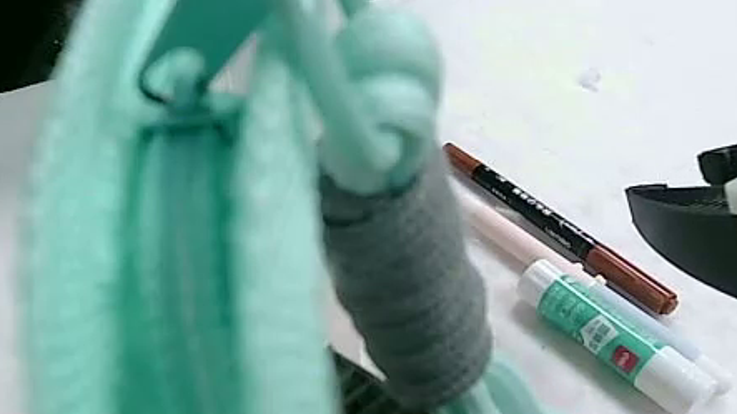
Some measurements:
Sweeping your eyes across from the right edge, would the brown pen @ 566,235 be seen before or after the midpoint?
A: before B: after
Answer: A
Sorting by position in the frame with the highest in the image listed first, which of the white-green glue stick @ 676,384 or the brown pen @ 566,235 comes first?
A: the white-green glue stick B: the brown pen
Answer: B
